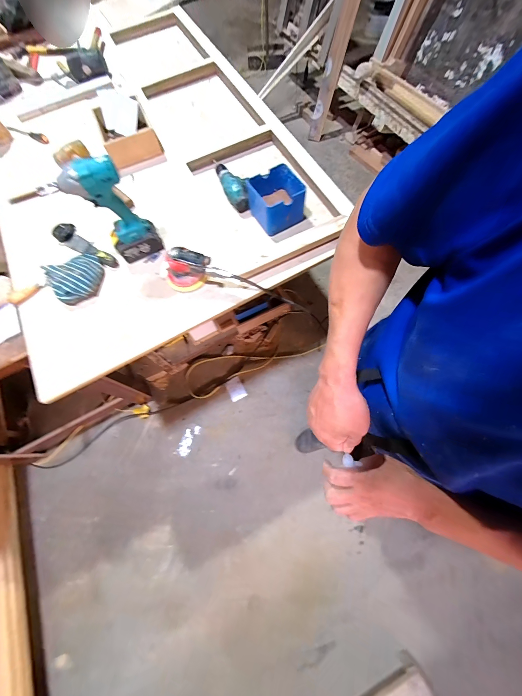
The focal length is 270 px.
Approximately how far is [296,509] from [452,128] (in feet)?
4.292

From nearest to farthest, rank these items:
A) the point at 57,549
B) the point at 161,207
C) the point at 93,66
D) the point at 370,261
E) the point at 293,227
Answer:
the point at 370,261 < the point at 293,227 < the point at 161,207 < the point at 93,66 < the point at 57,549

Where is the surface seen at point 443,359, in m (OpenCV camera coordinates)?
(0.174, 0.011, 0.256)

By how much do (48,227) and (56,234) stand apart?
7.3cm

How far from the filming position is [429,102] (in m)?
1.453

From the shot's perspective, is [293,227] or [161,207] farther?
[161,207]

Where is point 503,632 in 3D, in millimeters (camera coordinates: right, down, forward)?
(891, 1043, 985)

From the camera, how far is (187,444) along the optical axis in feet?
4.341

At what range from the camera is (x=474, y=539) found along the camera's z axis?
32.7 centimetres

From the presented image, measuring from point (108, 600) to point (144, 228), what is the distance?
1408mm

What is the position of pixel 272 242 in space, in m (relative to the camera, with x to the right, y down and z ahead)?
(0.033, -0.307, 0.781)

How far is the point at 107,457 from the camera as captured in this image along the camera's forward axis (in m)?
1.316

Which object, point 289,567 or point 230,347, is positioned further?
point 230,347

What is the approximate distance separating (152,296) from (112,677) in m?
1.396

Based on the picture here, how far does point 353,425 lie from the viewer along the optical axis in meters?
0.345

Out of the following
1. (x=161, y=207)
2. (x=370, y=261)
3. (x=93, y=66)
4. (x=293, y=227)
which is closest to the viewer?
(x=370, y=261)

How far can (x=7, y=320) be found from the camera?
2.378 ft

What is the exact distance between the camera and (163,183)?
867mm

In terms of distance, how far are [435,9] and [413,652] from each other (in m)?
3.025

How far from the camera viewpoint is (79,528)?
121.0cm

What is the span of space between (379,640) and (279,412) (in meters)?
0.911

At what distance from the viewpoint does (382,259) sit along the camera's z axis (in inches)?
12.72

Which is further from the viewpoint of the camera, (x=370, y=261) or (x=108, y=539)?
(x=108, y=539)
